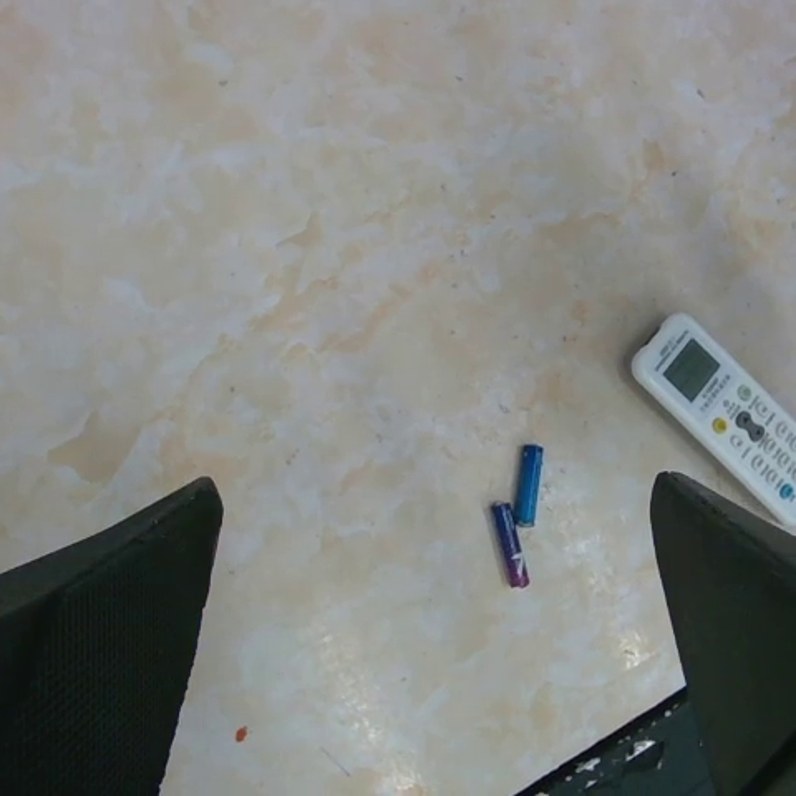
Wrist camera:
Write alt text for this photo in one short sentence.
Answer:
Two small batteries and a white remote control lie on a beige marbled surface, with dark gripper fingers at the edges.
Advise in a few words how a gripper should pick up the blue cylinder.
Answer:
Grip gently across its sides.
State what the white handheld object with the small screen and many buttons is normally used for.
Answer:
It is a remote control, used to operate an appliance such as an air conditioner from a distance.
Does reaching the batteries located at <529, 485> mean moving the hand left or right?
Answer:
right
